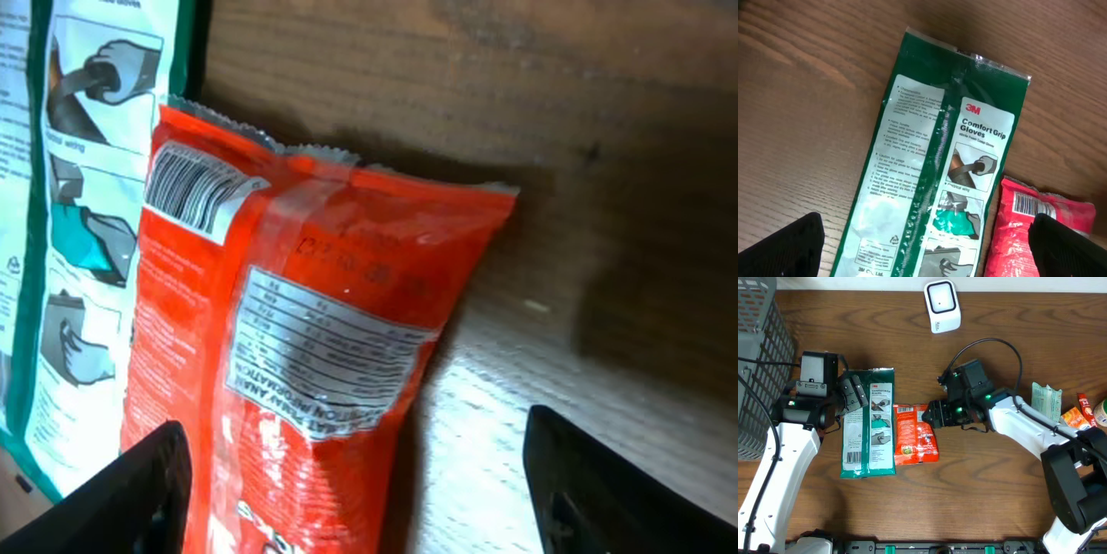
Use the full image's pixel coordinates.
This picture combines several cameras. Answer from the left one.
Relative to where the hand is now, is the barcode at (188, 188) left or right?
left
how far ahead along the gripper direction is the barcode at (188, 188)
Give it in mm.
approximately 58 mm
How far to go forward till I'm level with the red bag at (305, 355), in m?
approximately 0.02 m
